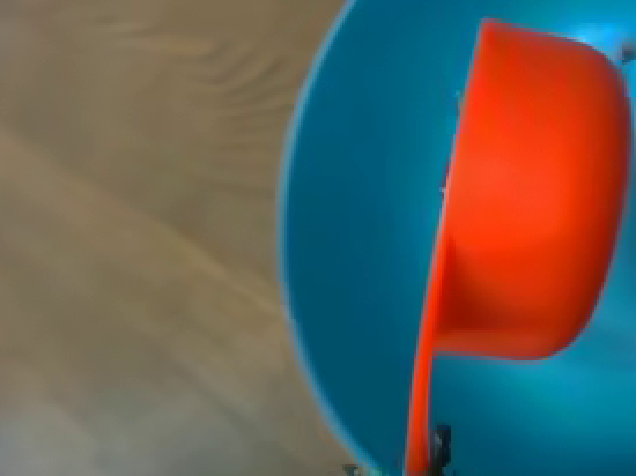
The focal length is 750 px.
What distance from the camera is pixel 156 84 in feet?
1.721

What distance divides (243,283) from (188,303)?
0.056 meters

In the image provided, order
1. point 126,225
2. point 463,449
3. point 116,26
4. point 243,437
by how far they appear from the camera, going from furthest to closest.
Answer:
point 116,26 → point 126,225 → point 243,437 → point 463,449

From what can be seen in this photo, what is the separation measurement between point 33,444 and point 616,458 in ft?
1.687

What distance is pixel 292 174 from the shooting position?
9.50 inches

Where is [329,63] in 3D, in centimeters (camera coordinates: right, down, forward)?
(0.5, -5.4, 23.4)

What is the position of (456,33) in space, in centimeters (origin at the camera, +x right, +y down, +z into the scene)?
(4.4, -6.5, 23.4)

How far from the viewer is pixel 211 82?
0.474 m

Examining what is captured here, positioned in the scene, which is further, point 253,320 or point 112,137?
point 112,137

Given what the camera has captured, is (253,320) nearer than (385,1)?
No

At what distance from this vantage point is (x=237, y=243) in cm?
43.6

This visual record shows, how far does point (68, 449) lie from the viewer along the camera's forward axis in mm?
562

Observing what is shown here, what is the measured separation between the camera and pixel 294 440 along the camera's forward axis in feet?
1.250

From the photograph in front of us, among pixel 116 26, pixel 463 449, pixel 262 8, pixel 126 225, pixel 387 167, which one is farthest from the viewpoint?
pixel 116 26

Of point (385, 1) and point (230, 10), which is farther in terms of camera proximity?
point (230, 10)

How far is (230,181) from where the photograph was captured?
44.7 centimetres

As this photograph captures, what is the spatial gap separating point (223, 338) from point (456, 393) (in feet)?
0.731

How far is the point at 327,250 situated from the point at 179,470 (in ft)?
0.863

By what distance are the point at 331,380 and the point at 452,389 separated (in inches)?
1.63

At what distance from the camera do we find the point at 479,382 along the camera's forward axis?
0.789 feet

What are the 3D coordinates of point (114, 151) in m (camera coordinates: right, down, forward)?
(-0.140, -0.061, 0.559)

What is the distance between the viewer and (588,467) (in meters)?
0.195
